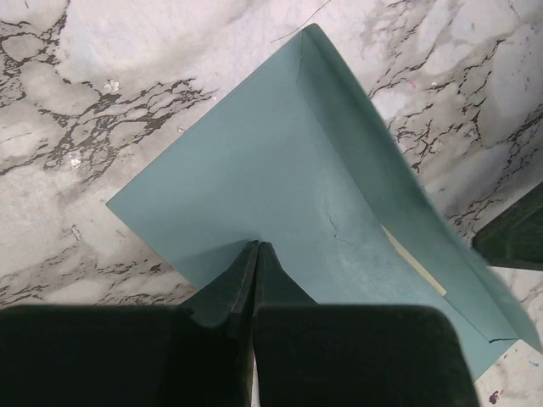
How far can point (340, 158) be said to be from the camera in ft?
0.513

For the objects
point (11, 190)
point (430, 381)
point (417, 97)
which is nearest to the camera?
point (430, 381)

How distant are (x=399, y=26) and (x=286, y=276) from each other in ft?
0.424

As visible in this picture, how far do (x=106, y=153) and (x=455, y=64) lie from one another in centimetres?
16.8

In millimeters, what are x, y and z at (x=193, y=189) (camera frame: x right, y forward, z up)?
(-34, 141, 8)

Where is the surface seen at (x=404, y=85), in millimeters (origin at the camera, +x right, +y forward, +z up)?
(62, 159, 59)

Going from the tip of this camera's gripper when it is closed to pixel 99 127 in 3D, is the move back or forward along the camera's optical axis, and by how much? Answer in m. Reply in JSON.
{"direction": "back", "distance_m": 0.020}

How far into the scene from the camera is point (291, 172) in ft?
0.496

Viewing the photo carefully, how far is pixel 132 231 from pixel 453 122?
16.4 centimetres

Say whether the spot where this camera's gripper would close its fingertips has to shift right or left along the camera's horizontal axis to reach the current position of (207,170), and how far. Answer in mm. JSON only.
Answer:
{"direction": "left", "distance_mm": 22}

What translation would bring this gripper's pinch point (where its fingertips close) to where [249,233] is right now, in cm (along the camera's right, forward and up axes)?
(-0.5, 0.2, 0.7)

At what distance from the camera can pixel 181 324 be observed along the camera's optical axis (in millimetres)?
39

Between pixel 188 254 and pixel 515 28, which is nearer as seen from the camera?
pixel 188 254

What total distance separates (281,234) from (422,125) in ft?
0.293

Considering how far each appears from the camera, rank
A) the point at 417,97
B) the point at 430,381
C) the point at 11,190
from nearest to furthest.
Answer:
the point at 430,381
the point at 11,190
the point at 417,97

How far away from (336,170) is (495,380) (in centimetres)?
18.4

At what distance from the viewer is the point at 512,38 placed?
0.558 ft

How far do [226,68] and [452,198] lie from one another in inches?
5.30

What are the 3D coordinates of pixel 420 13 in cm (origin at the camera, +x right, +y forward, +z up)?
(6.9, 15.4, 9.1)

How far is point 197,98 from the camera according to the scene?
0.446 ft

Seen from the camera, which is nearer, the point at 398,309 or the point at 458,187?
the point at 398,309

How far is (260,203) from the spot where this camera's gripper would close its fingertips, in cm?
2.1

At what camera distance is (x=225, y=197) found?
145 mm

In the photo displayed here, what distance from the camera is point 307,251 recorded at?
6.35 inches

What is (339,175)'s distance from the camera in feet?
0.519

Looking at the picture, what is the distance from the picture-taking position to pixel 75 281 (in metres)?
0.137

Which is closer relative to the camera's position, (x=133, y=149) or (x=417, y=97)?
(x=133, y=149)
